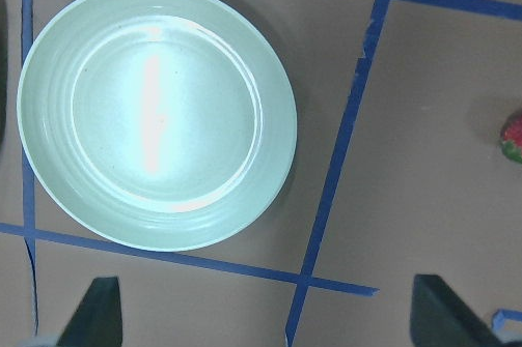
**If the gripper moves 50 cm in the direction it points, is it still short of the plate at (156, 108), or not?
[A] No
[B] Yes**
[A]

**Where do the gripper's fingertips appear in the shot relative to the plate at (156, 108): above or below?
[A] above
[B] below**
[B]

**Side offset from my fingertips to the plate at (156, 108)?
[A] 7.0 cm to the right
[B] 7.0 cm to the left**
[B]

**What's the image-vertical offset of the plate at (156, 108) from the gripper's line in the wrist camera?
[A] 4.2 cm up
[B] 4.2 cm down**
[A]

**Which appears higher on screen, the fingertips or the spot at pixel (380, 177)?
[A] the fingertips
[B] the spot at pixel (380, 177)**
[B]

